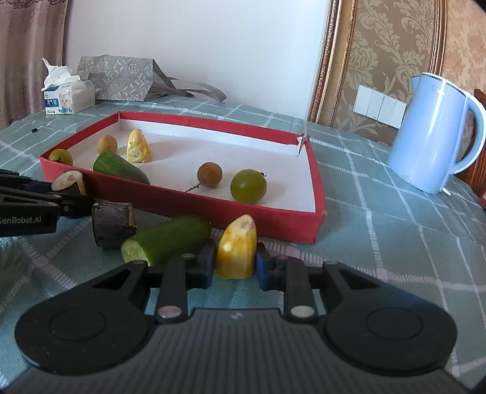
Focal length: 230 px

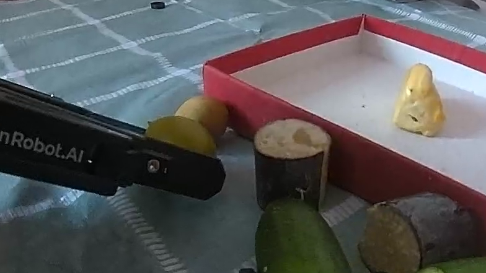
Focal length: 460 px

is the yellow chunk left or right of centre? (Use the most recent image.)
right
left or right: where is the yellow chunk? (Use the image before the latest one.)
left
